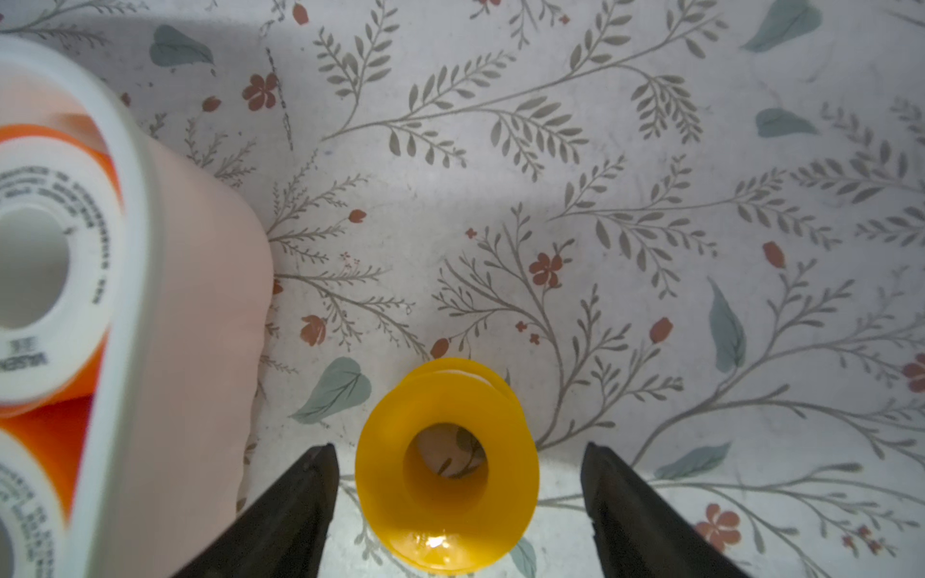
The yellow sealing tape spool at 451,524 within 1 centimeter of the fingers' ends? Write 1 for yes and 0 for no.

0

